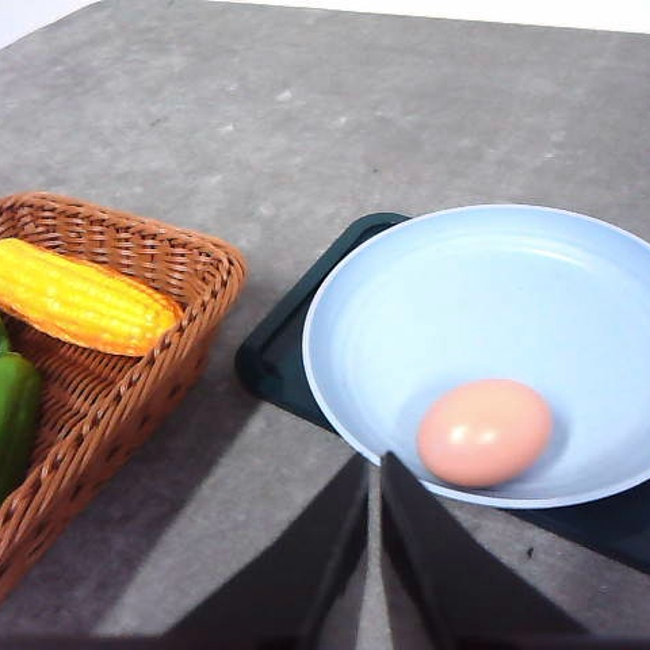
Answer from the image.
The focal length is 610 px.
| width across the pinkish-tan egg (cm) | 5.5 |
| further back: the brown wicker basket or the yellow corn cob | yellow corn cob |
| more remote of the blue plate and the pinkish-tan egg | blue plate |
